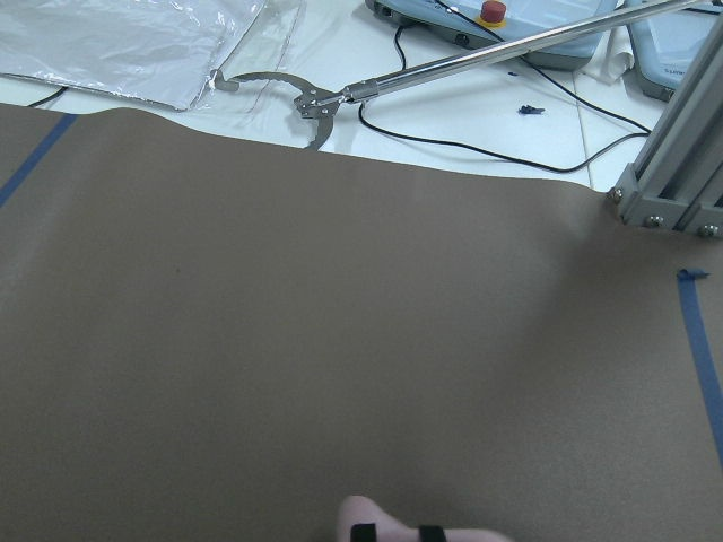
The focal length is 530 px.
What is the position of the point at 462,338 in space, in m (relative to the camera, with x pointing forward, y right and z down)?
(0.268, 0.051, 0.033)

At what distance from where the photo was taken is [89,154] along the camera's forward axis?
340 mm

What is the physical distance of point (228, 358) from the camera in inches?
9.97

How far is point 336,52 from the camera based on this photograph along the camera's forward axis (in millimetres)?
636

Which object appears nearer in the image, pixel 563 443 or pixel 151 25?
pixel 563 443

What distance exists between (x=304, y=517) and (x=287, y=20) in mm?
631

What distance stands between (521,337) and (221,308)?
0.15 metres

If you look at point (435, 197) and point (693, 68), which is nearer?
point (693, 68)

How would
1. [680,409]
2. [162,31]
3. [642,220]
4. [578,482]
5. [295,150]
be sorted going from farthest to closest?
[162,31], [295,150], [642,220], [680,409], [578,482]

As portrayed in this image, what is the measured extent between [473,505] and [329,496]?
0.196 feet

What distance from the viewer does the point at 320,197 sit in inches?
12.89

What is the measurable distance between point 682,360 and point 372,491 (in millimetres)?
172

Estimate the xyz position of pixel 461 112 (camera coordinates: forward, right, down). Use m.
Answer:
(0.576, 0.109, -0.178)

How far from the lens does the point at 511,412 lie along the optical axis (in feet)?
0.80

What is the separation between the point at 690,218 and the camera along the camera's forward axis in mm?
310

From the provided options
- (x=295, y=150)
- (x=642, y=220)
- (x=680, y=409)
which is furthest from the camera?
(x=295, y=150)

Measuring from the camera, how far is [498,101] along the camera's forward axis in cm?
59.4

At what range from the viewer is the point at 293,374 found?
250 mm

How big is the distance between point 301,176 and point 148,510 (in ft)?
0.69

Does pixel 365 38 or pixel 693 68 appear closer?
pixel 693 68

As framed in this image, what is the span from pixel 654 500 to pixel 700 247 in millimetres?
167

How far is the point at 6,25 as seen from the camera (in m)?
0.60

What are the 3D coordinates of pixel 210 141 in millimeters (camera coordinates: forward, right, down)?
(355, -102, -90)
